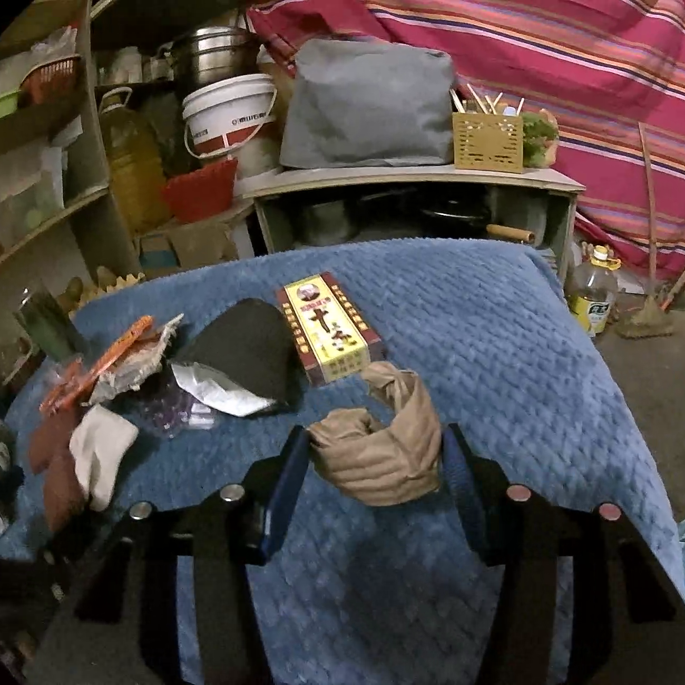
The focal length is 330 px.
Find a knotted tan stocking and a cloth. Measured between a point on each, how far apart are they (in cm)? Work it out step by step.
Knotted tan stocking: pixel (383, 453), depth ≈ 10.2 cm
Cloth: pixel (504, 343), depth ≈ 23.4 cm
Offset across the image ≈ 10.3 cm
Depth offset = 23.4 − 10.2 = 13.2 cm
Distance = √(offset across the image² + depth offset²) = √(10.3² + 13.2²) = 16.7 cm
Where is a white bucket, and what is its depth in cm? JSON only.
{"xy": [230, 116], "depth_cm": 65.9}
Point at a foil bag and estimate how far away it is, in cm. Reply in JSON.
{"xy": [241, 353], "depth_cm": 19.7}
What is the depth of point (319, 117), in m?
0.65
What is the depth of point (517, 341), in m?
0.23
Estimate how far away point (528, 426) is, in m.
0.18
